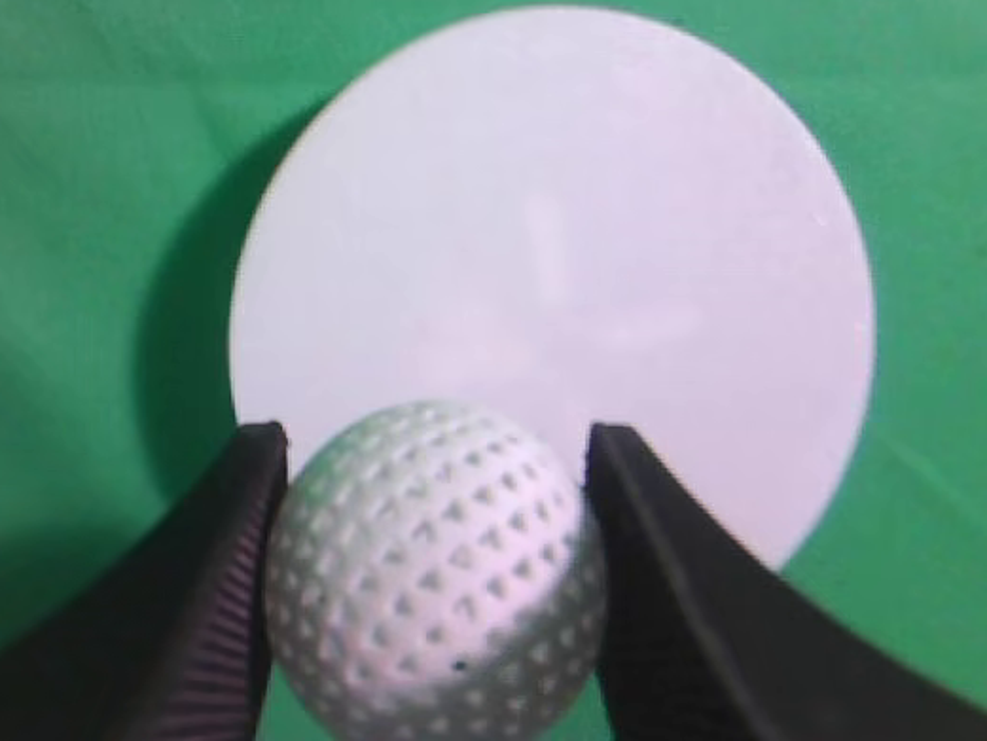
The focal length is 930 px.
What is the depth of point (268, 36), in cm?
18.0
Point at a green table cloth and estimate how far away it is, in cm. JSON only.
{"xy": [8, 211], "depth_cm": 18.3}
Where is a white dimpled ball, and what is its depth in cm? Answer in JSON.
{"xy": [438, 567], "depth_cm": 9.2}
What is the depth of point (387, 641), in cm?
8.9
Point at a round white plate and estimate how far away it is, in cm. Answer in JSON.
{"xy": [578, 211], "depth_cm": 17.0}
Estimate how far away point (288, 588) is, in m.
0.096
